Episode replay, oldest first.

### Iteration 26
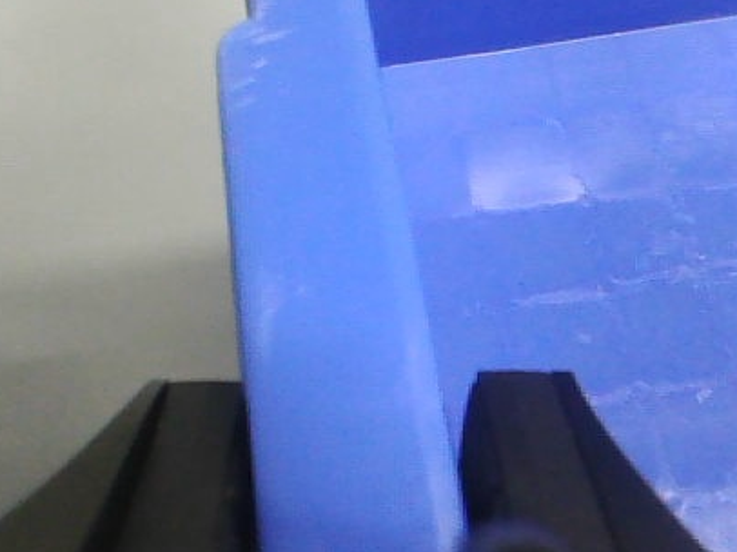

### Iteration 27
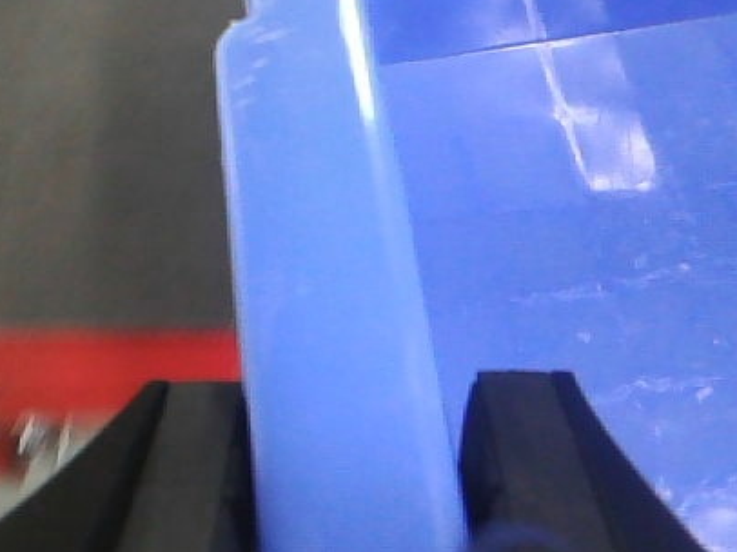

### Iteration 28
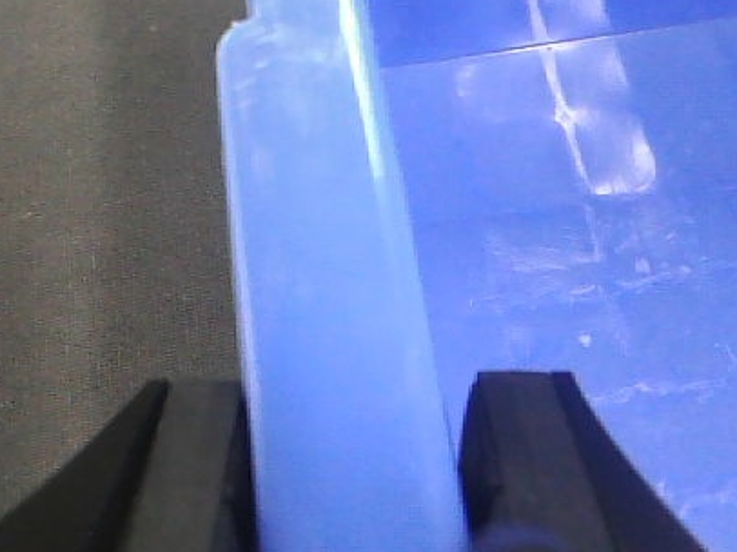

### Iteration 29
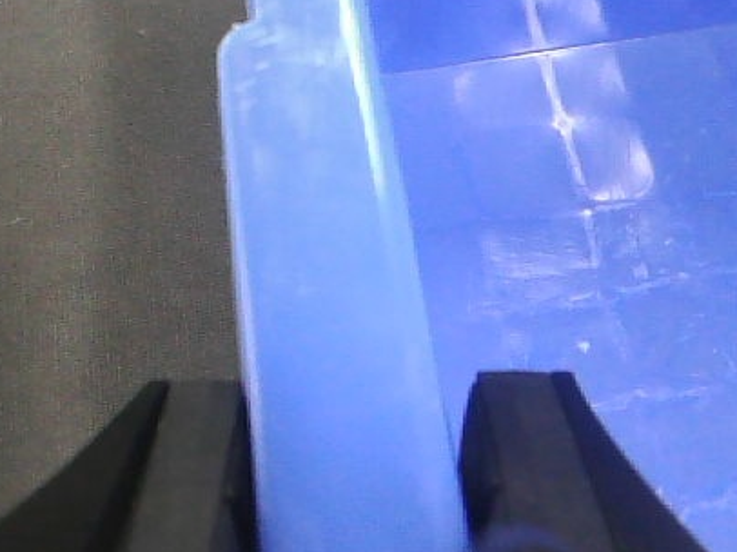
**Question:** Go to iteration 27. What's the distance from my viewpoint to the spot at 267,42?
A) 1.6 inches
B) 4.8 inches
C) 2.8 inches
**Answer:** B

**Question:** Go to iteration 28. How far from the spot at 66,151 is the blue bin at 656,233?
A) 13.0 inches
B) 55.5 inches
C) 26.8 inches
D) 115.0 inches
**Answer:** A

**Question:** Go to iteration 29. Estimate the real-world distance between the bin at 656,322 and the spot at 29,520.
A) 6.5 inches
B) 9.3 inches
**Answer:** B

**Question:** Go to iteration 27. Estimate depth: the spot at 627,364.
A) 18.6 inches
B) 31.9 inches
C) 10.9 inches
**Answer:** C

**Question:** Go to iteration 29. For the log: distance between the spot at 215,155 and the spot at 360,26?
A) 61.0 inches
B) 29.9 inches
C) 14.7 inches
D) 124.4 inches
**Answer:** C

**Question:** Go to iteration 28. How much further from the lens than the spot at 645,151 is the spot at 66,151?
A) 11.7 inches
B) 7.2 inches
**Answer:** B

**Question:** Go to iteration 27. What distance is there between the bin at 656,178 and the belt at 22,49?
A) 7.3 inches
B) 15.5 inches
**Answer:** B

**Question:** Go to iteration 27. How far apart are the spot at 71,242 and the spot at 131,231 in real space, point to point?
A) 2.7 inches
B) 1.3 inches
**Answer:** B

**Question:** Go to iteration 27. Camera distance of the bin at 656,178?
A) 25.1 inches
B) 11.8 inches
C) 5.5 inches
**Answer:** B

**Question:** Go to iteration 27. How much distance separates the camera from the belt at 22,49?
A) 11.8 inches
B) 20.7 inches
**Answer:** B

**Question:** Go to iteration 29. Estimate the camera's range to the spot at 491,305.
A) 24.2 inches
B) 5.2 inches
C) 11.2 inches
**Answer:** C

